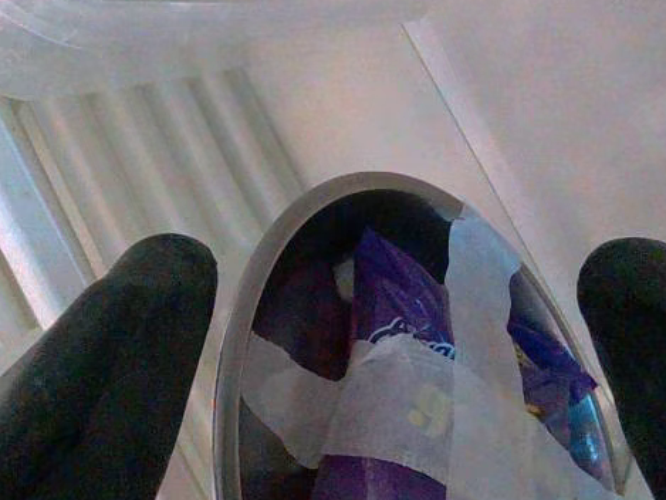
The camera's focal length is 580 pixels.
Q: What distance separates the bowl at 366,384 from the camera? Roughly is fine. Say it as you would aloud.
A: Fourteen centimetres.
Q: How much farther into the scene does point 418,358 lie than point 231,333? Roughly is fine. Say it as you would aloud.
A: Three centimetres.
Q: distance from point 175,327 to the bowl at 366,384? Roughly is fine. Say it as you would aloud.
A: Six centimetres.
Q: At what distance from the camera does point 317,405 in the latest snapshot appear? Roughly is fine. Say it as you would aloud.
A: Thirteen centimetres.
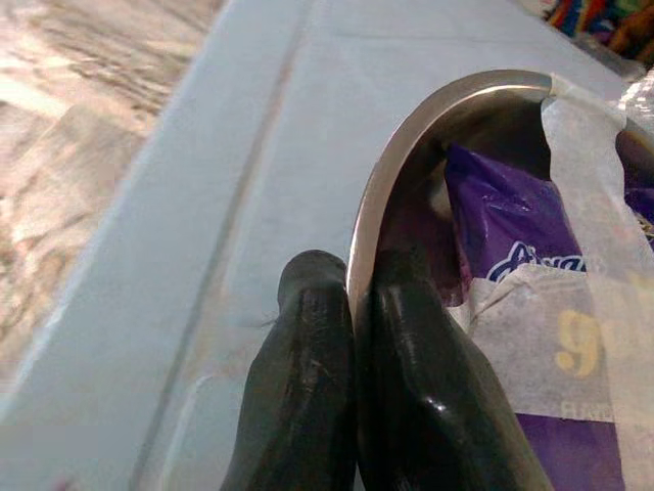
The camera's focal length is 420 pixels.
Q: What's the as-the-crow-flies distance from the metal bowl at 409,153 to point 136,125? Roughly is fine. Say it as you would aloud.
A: One hundred six centimetres.
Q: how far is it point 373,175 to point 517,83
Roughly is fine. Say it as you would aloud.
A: Seven centimetres.
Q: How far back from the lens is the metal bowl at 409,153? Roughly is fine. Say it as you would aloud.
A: Ten centimetres.
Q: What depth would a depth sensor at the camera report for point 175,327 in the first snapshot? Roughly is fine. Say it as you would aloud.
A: Eight centimetres.
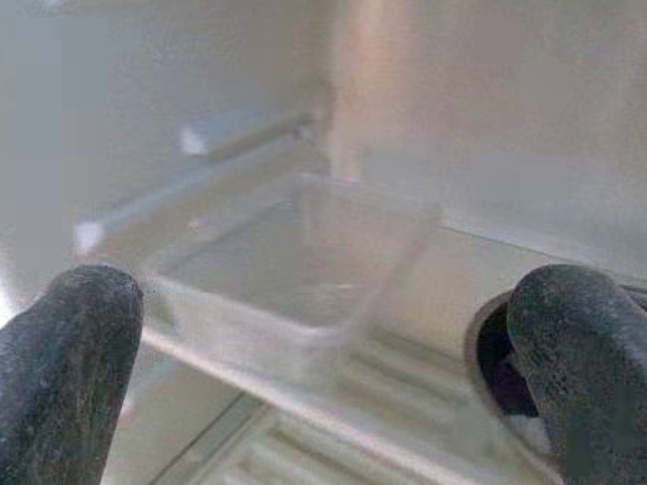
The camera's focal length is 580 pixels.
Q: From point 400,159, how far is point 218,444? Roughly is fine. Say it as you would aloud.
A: Twenty-six centimetres.
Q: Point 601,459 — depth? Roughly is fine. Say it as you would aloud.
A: Eight centimetres.
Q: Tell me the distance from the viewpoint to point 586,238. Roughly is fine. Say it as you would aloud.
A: Thirty-nine centimetres.
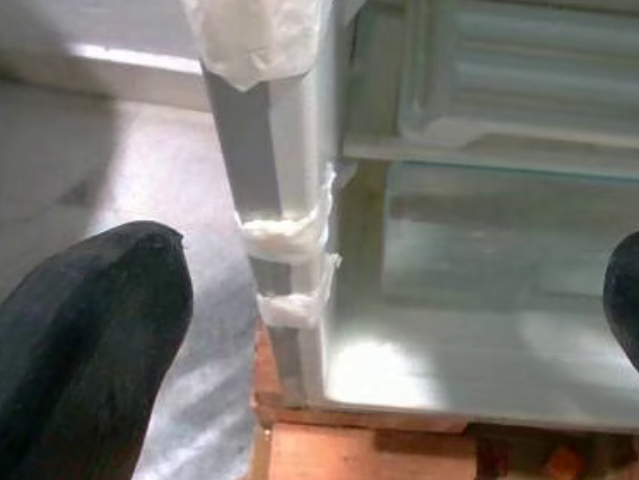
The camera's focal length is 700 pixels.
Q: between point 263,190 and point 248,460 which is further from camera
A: Point 248,460.
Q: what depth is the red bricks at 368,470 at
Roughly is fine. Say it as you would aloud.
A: Sixty-seven centimetres.
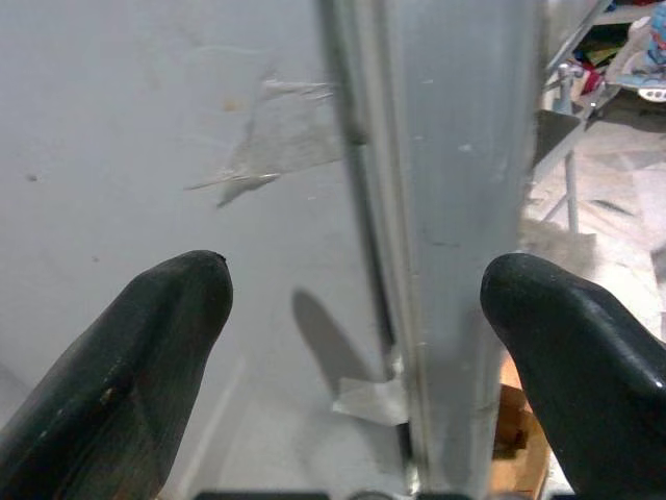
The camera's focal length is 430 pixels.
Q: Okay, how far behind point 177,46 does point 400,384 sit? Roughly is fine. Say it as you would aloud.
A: Eight centimetres.
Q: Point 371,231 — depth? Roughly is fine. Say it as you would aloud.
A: Thirteen centimetres.
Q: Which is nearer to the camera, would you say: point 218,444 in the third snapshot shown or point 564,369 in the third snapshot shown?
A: Point 564,369 in the third snapshot shown.
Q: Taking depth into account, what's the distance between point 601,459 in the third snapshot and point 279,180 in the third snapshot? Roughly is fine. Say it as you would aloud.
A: Thirty-six centimetres.
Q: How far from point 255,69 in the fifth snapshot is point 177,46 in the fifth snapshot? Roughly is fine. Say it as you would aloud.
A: Two centimetres.
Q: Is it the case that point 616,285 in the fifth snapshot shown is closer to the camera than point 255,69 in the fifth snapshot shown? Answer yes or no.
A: No.
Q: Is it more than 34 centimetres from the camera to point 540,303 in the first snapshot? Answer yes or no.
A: No.
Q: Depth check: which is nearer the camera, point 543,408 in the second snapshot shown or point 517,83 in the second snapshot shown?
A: Point 543,408 in the second snapshot shown.
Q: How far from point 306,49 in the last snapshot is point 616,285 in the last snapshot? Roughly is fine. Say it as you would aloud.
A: One hundred one centimetres.
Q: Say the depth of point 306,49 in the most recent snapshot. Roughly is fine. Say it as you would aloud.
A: Eleven centimetres.
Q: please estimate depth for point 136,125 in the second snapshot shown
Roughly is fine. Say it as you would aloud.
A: One hundred one centimetres.
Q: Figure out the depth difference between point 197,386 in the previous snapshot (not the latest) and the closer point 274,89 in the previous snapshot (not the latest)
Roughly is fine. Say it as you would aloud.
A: Fifty-nine centimetres.
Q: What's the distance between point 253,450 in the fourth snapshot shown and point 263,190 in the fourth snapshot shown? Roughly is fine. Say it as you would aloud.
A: Fifty-six centimetres.
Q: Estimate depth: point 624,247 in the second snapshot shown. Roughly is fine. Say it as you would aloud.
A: Eleven centimetres.
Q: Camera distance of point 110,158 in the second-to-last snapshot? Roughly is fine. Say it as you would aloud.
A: Eighty-nine centimetres.
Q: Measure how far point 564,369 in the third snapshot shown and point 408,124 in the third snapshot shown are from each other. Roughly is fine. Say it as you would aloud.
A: Thirty-six centimetres.
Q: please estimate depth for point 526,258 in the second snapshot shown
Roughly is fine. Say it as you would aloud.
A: Eleven centimetres.
